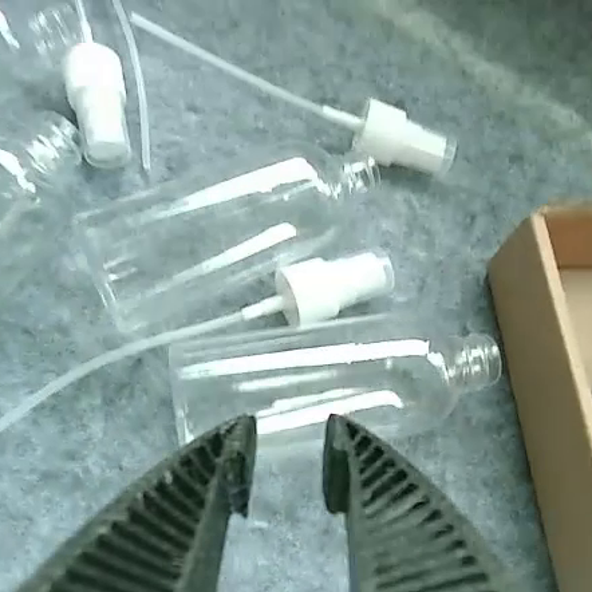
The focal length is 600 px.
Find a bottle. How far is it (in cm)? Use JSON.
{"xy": [373, 368], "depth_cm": 22.8}
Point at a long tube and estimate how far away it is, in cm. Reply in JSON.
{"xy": [351, 121], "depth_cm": 25.2}
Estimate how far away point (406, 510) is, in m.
0.10
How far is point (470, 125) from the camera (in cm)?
28.1
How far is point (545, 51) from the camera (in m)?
0.30
